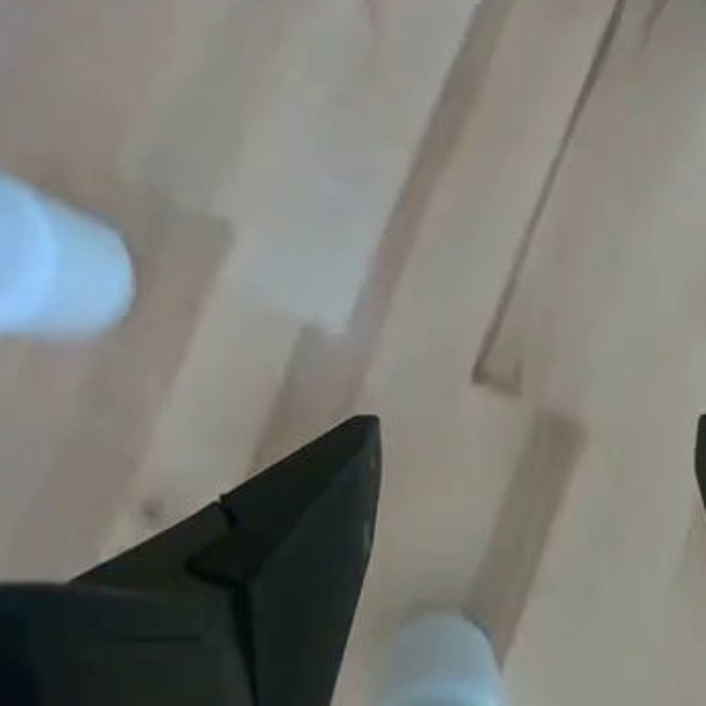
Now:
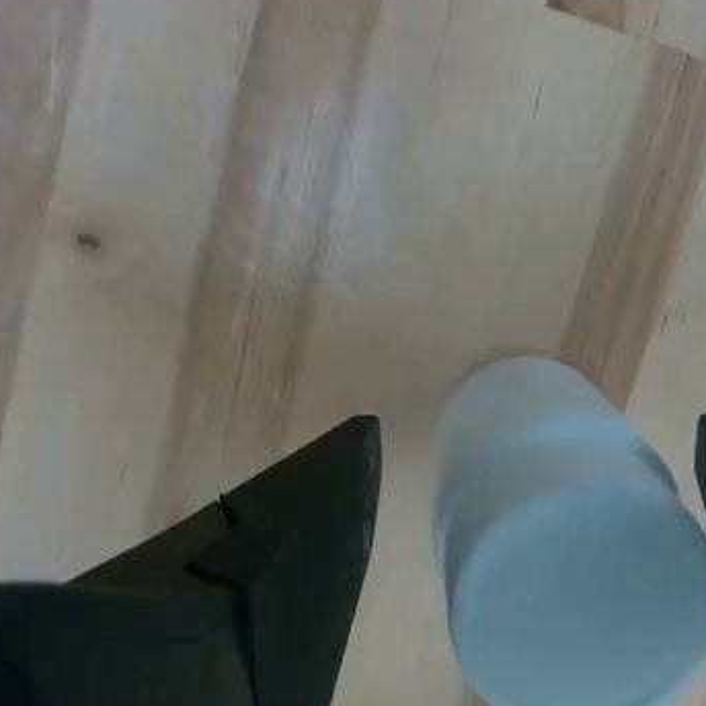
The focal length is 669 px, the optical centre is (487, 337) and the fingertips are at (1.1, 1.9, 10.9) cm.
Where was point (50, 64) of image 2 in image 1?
[149, 396]
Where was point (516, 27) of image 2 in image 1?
[450, 393]
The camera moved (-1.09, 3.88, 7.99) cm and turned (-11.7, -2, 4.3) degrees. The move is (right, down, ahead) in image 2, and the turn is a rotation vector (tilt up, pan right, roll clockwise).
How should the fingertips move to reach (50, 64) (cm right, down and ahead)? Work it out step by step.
Same point in image 1: (149, 396)
Lens distortion: small
Without the rotation = (149, 396) rotated by (11.7, 2, -4.3) degrees = (178, 283)
Shift in y = 283 − 64 = 219 px
Pixels from centre = 283 − 337 = -54 px
Depth = (focal length × move down − pixels from centre × move ahead) ÷ shift = (669 × 3.88 − (-54) × 7.99) ÷ 219 = (2595.72 − (-431.46)) ÷ 219 = 3027.18 ÷ 219 = 13.8 cm
Right of the camera = (x − centre x) × depth ÷ focal length = (50 − 487) × 13.8 ÷ 669 = -9.0 cm
Down from the camera = (y − centre y) × depth ÷ focal length = (64 − 337) × 13.8 ÷ 669 = -5.6 cm
Offset = (right, down, depth) − fingertips = (-9.0, -5.6, 13.8) − (1.1, 1.9, 10.9) = (-10.1, -7.5, 2.9) cm
Between the fingers? no
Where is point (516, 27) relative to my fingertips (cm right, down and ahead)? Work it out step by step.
Same point in image 1: (450, 393)
Lens distortion: small
Without the rotation = (450, 393) rotated by (11.7, 2, -4.3) degrees = (473, 258)
Shift in y = 258 − 27 = 231 px
Pixels from centre = 258 − 337 = -79 px
Depth = (focal length × move down − pixels from centre × move ahead) ÷ shift = (669 × 3.88 − (-79) × 7.99) ÷ 231 = (2595.72 − (-631.21)) ÷ 231 = 3226.93 ÷ 231 = 14.0 cm
Right of the camera = (x − centre x) × depth ÷ focal length = (516 − 487) × 14.0 ÷ 669 = 0.6 cm
Down from the camera = (y − centre y) × depth ÷ focal length = (27 − 337) × 14.0 ÷ 669 = -6.5 cm
Offset = (right, down, depth) − fingertips = (0.6, -6.5, 14.0) − (1.1, 1.9, 10.9) = (-0.5, -8.4, 3.1) cm
Between the fingers? no
